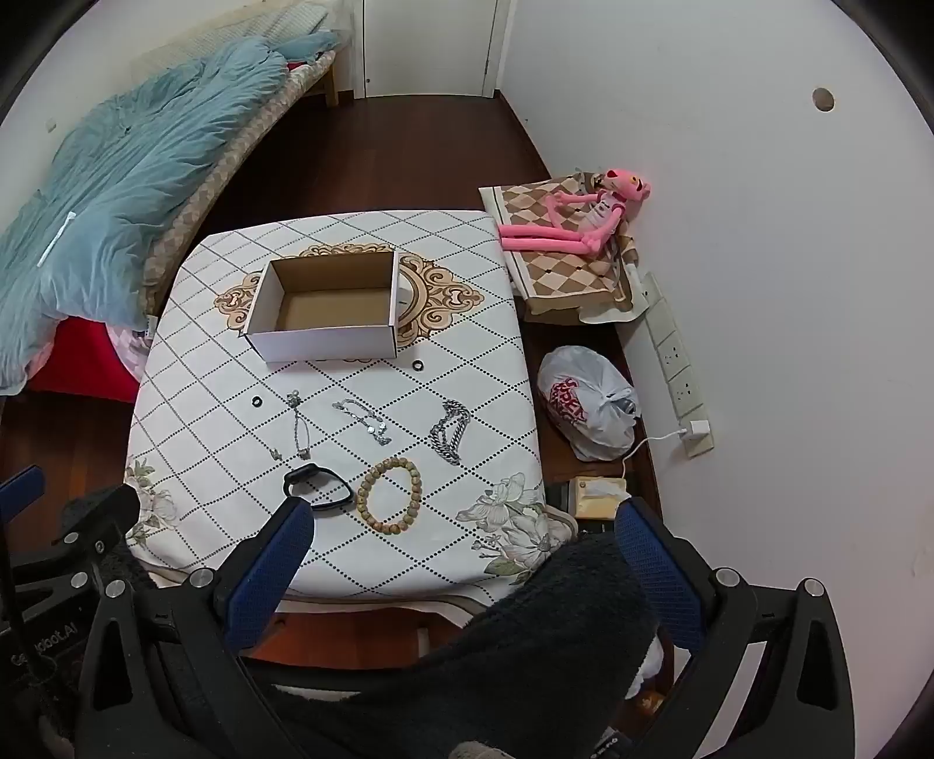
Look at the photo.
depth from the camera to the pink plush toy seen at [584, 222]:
81.8 centimeters
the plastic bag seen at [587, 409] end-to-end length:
31.7 centimeters
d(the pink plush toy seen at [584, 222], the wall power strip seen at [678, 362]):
42.8 centimeters
